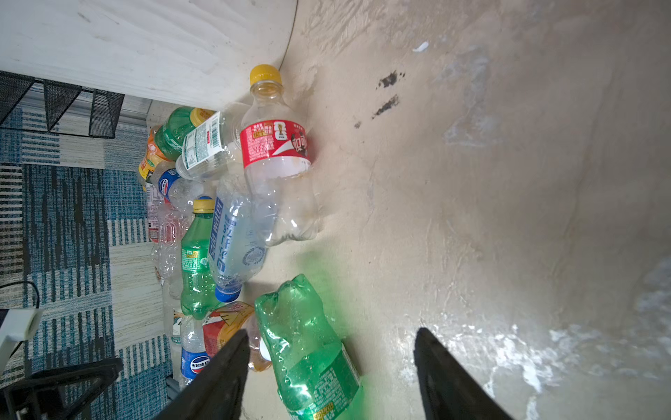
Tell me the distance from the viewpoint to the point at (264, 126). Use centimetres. The distance between the lens and the point at (264, 126) is 20cm.
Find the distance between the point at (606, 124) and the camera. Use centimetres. The distance between the lens and the point at (606, 124) is 11cm.
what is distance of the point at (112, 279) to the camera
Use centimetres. The point at (112, 279) appears at a camera distance of 63cm.
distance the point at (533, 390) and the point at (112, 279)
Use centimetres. The distance of the point at (533, 390) from the point at (112, 279) is about 87cm.
